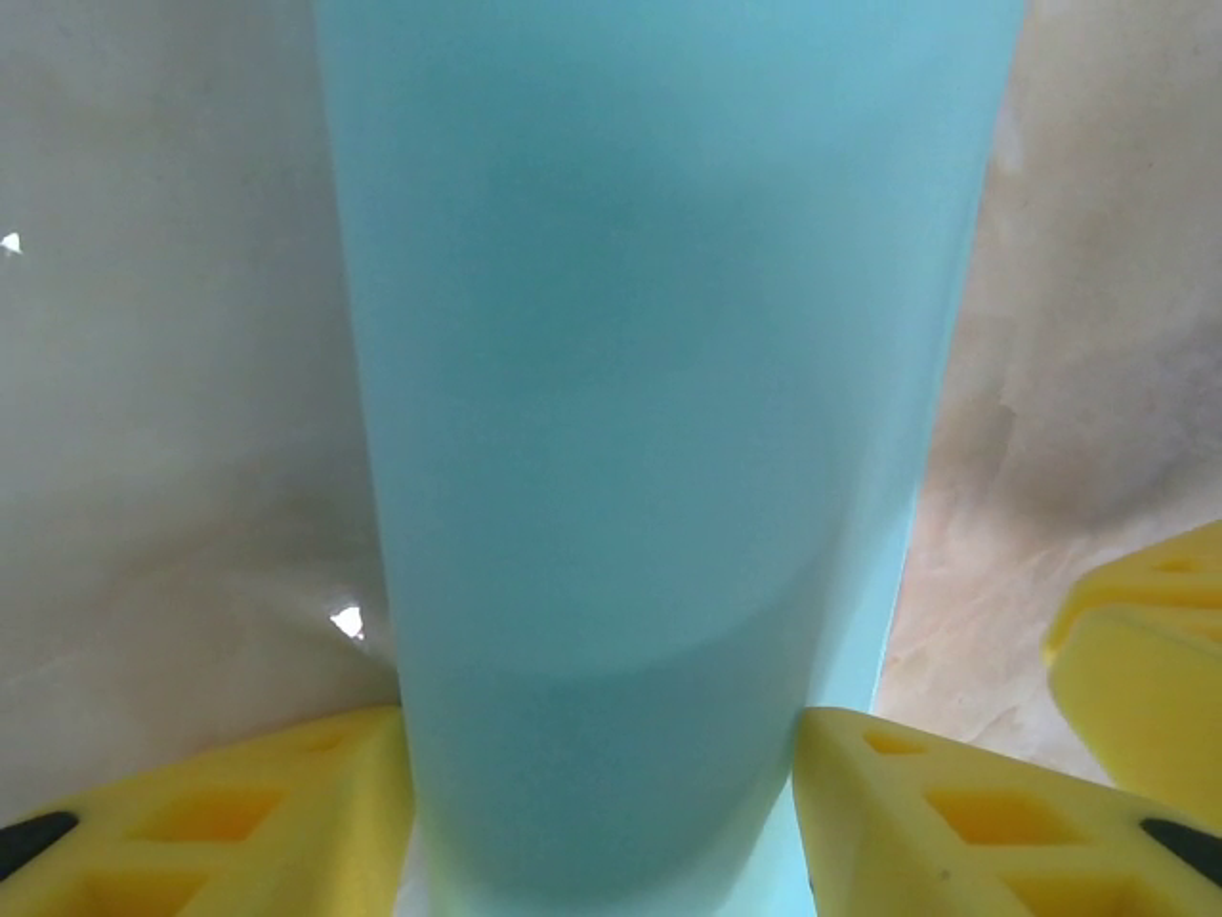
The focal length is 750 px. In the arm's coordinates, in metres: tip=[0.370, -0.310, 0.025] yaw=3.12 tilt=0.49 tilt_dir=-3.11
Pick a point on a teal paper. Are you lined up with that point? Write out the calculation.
Teal paper: pixel (659, 234)
Going straight down, the gripper lands at: (605, 739)
Offset right in the picture ≈ -0.001 m
Offset up in the picture ≈ 0.062 m
Picture right, in the arm's axes = (cos(yaw), sin(yaw)) = (cos(3.12), sin(3.12)) = (-1.000, 0.022)
Picture up, in the arm's axes = (-sin(yaw), cos(yaw)) = (-0.022, -1.000)
Move = offset right * picture right + offset up * picture up = -0.001 * (-1.000, 0.022) + 0.062 * (-0.022, -1.000) = (0.000, -0.062) m
Goal = tip + move = (0.370, -0.310) + (0.000, -0.062) = (0.370, -0.372) m
Length of the move = sqrt(0.000^2 + (-0.062)^2) = 0.062 m
Lined up (within 0.02 m)? 0.062 >= 0.02, so no
